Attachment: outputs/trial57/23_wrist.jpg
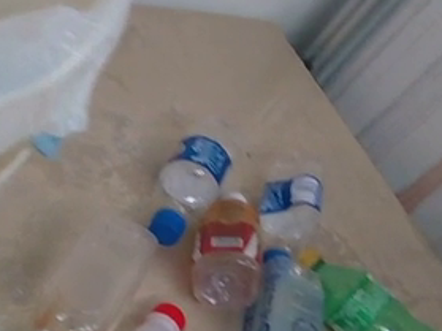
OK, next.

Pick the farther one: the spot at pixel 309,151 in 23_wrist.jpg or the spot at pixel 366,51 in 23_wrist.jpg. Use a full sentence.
Measured from the camera, the farther of the spot at pixel 309,151 in 23_wrist.jpg and the spot at pixel 366,51 in 23_wrist.jpg is the spot at pixel 366,51 in 23_wrist.jpg.
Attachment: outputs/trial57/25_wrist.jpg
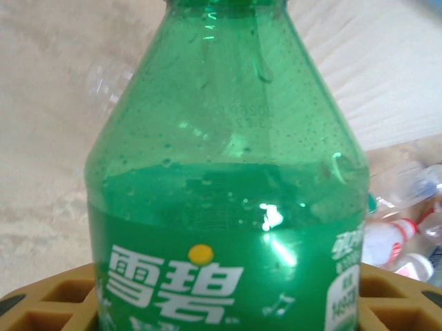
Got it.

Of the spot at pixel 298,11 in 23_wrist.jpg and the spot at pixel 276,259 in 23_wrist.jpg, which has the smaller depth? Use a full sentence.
For the spot at pixel 298,11 in 23_wrist.jpg versus the spot at pixel 276,259 in 23_wrist.jpg, closer to the camera is the spot at pixel 276,259 in 23_wrist.jpg.
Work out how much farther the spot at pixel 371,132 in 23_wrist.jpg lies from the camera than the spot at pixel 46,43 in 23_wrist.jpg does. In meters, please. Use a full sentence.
From the camera, the spot at pixel 371,132 in 23_wrist.jpg is more distant than the spot at pixel 46,43 in 23_wrist.jpg by 0.773 metres.
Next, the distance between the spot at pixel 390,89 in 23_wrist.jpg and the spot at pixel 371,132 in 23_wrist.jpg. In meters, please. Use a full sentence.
The actual distance between the spot at pixel 390,89 in 23_wrist.jpg and the spot at pixel 371,132 in 23_wrist.jpg is close to 0.067 metres.
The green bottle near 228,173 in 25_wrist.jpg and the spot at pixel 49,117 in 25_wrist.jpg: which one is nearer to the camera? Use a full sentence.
Of the green bottle near 228,173 in 25_wrist.jpg and the spot at pixel 49,117 in 25_wrist.jpg, the lower depth value goes to the green bottle near 228,173 in 25_wrist.jpg.
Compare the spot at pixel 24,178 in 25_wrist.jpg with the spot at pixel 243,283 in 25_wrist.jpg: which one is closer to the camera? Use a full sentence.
The spot at pixel 24,178 in 25_wrist.jpg and the spot at pixel 243,283 in 25_wrist.jpg differ in depth, and the closer of them is the spot at pixel 243,283 in 25_wrist.jpg.
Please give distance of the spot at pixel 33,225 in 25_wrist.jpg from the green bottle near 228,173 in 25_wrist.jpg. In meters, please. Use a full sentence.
Between the spot at pixel 33,225 in 25_wrist.jpg and the green bottle near 228,173 in 25_wrist.jpg, the distance is 0.239 metres.
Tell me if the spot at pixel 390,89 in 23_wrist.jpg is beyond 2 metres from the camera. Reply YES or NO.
NO.
